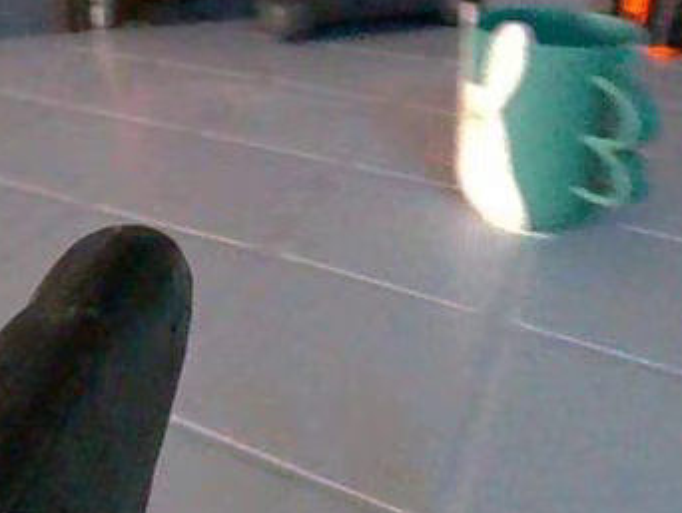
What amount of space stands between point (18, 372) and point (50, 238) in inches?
12.65

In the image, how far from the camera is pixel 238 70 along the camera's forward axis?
60.2 centimetres

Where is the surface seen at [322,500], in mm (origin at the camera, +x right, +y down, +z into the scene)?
(-5, 70, 235)

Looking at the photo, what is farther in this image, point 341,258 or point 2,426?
point 341,258

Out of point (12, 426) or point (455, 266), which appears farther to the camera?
point (455, 266)

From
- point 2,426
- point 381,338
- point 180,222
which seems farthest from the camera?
point 180,222

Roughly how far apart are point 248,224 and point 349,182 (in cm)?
6.8

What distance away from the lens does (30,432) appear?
2.57 inches

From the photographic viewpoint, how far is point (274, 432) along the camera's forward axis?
0.260m

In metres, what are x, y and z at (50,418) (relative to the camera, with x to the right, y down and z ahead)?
(-0.023, 0.013, 0.067)

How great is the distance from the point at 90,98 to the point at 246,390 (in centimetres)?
33.8

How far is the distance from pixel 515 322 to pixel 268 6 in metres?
0.437

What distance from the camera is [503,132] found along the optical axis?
34.7 centimetres

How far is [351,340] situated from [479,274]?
0.072 m

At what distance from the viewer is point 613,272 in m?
0.346

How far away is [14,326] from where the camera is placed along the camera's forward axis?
7.9cm

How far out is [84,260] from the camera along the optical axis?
8.9 cm

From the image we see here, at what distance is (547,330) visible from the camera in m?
0.308

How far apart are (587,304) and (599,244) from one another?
0.177 ft

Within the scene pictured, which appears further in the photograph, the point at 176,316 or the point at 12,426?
the point at 176,316

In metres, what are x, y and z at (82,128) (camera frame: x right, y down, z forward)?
(-0.156, -0.078, 0.499)

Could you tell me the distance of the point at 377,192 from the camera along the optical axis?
416mm

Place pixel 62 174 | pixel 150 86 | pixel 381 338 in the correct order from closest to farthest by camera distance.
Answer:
1. pixel 381 338
2. pixel 62 174
3. pixel 150 86
